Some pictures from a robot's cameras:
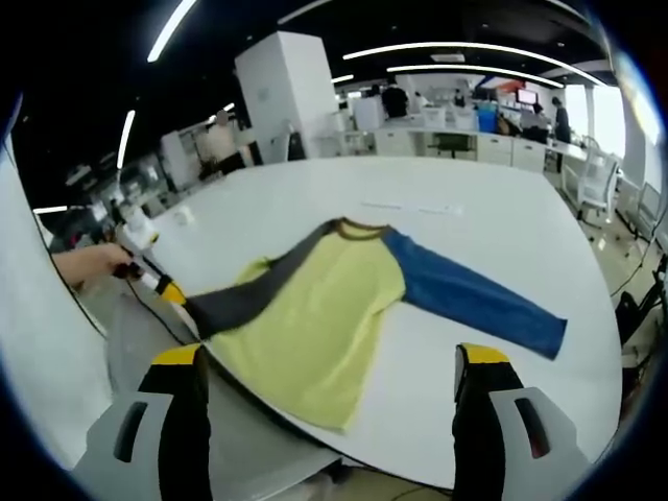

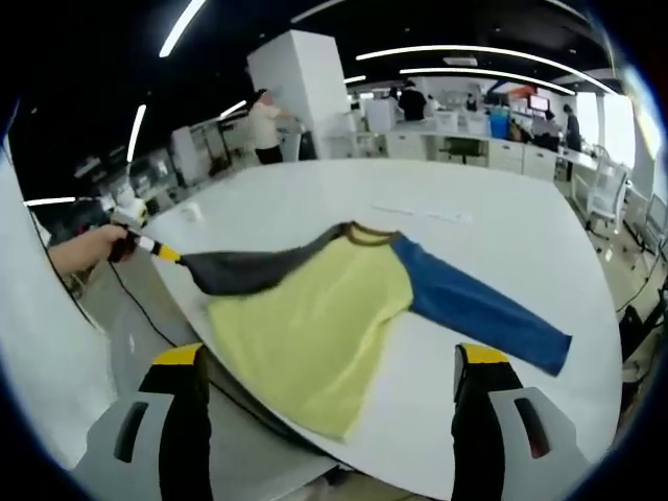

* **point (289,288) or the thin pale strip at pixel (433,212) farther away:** the thin pale strip at pixel (433,212)
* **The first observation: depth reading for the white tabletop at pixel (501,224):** 44.1 centimeters
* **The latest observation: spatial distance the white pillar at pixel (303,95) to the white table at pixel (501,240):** 301.4 centimeters
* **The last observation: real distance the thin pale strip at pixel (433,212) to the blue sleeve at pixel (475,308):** 34.9 centimeters
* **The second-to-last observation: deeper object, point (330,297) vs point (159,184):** point (159,184)
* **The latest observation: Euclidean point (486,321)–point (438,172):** 76.9 centimeters
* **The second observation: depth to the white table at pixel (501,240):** 41.5 centimeters
